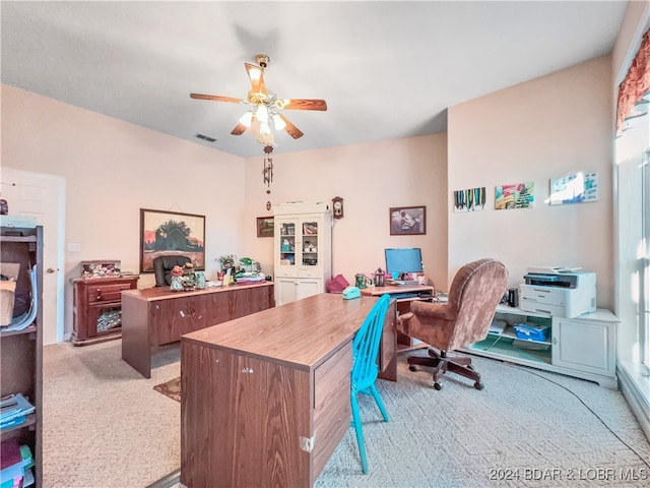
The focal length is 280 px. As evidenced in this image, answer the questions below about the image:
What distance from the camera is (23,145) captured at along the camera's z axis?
3.13m

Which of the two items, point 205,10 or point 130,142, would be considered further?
point 130,142

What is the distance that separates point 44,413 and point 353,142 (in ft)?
15.1

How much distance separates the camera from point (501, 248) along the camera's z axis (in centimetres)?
304

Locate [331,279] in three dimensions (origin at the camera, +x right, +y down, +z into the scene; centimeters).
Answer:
(11, 59, 464)

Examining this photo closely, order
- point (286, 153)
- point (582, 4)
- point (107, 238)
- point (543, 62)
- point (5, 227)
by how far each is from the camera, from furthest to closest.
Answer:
point (286, 153) > point (107, 238) > point (543, 62) > point (582, 4) > point (5, 227)

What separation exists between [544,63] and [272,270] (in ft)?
15.4

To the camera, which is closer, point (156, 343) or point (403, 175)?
point (156, 343)

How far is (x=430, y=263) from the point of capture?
407 centimetres

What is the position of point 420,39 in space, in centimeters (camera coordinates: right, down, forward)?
(79, -169, 228)

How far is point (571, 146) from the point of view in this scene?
2.68 meters

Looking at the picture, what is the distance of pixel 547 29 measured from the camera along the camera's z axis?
7.19 feet

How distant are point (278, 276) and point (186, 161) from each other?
2.47m

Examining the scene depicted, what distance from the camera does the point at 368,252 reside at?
4512 mm

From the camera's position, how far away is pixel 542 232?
2820 millimetres

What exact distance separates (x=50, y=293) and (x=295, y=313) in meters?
3.46

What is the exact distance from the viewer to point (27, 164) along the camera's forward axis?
10.4 ft

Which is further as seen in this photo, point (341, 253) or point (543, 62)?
point (341, 253)

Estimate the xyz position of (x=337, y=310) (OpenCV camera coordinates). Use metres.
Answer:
(0.08, 0.44, 1.81)

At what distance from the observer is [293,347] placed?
1.15 metres

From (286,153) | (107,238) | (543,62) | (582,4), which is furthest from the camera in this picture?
(286,153)

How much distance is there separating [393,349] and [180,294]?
2.02 meters

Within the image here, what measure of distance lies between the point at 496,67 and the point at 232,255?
4.74m
